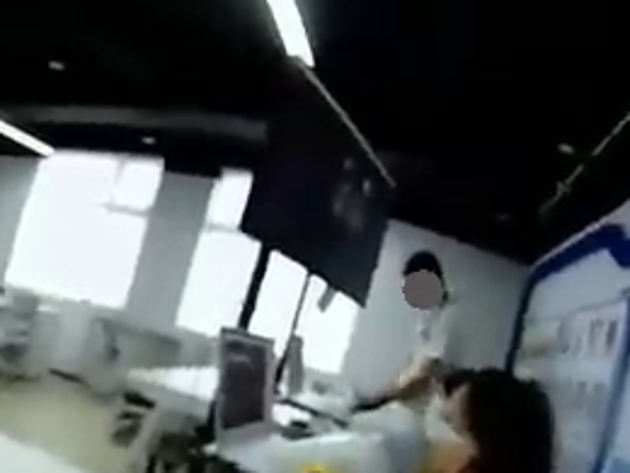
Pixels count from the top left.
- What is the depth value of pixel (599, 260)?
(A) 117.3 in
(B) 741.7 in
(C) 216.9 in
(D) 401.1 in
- A
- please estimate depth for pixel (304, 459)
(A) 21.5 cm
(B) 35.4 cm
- A
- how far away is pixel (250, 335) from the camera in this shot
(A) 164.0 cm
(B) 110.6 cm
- B
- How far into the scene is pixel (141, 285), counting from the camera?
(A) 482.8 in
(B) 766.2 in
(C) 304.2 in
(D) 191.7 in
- D
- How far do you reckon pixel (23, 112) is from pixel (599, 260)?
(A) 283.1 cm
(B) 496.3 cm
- B
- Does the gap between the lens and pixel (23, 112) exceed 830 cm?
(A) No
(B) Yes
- A
